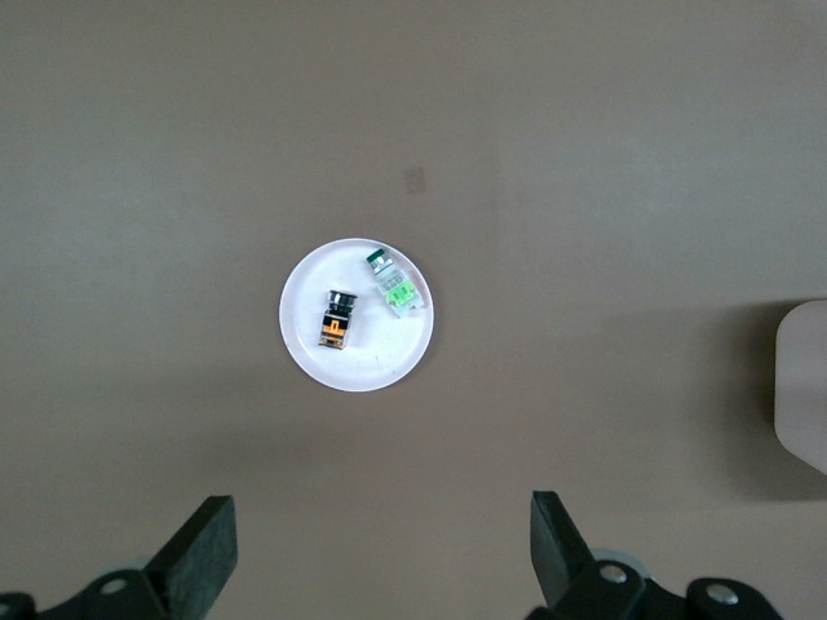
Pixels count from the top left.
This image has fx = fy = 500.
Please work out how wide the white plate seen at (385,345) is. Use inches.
approx. 7.3 in
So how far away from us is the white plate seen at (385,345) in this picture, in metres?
approx. 0.619 m
